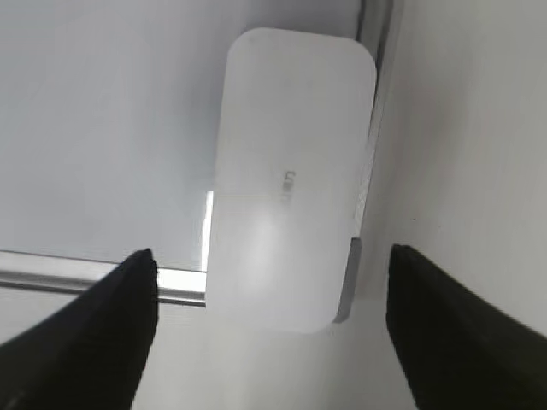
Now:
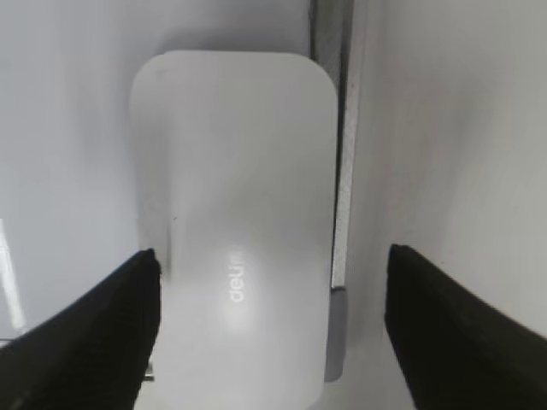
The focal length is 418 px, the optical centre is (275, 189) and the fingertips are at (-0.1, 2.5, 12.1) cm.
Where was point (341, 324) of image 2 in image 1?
[355, 269]
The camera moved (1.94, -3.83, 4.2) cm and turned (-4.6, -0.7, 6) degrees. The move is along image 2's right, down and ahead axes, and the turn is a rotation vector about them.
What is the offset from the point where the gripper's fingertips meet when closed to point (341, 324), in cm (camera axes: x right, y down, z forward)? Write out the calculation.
In image 1: (355, 269)
Lens distortion: small
Without the rotation = (355, 269) rotated by (4.6, 0.7, -6) degrees = (365, 226)
Parallax in y = 226 - 324 = -98 px
Pixels from centre = 226 - 189 = 37 px
Depth = (focal length × move down - pixels from centre × move ahead) / parallax = (418 × (-3.83) - 37 × 4.2) / (-98) = (-1600.94 - 155.4) / (-98) = -1756.34 / (-98) = 17.9 cm
Right of the camera = (x - centre x) × depth / focal length = (341 - 275) × 17.9 / 418 = 2.8 cm
Down from the camera = (y - centre y) × depth / focal length = (324 - 189) × 17.9 / 418 = 5.8 cm
From the fingertips = (right, down, depth) - fingertips = (2.8, 5.8, 17.9) - (-0.1, 2.5, 12.1) = (2.9, 3.3, 5.8) cm
Between the fingers? no
